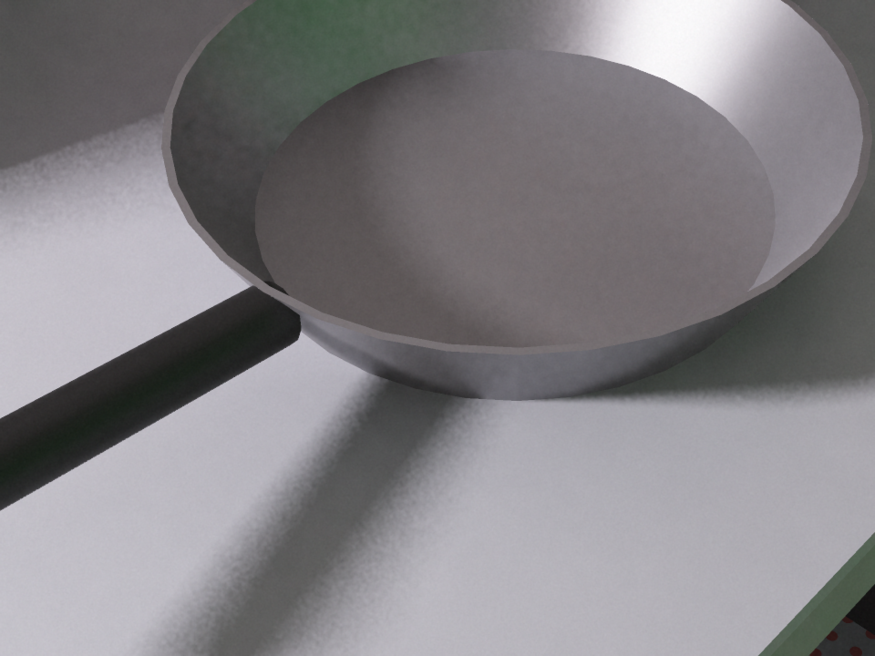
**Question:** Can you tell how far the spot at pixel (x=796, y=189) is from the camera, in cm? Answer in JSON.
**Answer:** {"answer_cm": 57}

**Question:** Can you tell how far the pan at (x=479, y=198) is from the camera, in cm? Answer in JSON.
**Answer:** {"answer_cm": 59}

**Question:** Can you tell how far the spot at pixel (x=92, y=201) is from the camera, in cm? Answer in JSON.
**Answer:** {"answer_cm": 60}

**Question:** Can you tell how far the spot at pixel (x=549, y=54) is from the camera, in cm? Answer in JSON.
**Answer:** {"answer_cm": 65}

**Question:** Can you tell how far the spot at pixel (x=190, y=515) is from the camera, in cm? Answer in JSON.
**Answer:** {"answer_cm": 49}

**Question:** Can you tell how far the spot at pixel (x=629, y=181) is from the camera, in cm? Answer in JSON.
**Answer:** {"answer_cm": 59}

